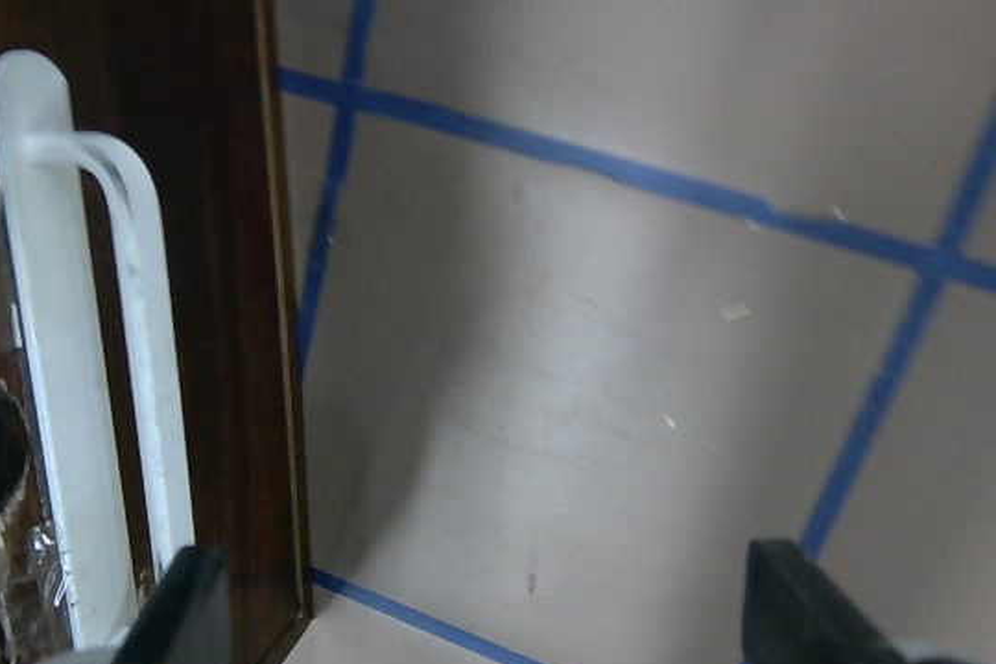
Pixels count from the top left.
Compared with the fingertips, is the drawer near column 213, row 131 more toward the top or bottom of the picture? The drawer near column 213, row 131 is closer to the top edge than the fingertips.
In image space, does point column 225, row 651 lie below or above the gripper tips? In the photo, point column 225, row 651 is below the gripper tips.
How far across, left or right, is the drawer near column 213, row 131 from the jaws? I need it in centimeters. The lateral move that lines the hand up with the drawer near column 213, row 131 is 9.4 centimeters left.
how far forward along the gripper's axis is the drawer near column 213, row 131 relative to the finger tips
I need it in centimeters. The remaining forward travel before the fingers are even with the drawer near column 213, row 131 is 18.5 centimeters.
